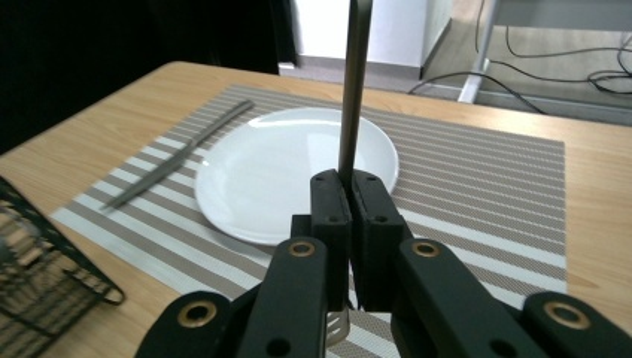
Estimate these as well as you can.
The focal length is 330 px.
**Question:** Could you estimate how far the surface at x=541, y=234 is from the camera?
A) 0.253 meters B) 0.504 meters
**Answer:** A

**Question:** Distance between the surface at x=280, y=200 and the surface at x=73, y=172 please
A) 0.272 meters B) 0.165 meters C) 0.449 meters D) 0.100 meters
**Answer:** A

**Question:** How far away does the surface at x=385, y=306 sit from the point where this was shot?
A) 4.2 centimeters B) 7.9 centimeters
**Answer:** B

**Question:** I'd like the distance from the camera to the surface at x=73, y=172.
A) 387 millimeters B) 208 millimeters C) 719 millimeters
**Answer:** A

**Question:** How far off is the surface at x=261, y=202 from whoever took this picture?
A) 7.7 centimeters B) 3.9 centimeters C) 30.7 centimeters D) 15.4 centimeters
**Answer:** C

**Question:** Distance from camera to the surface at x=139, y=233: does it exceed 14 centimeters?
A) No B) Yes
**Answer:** B

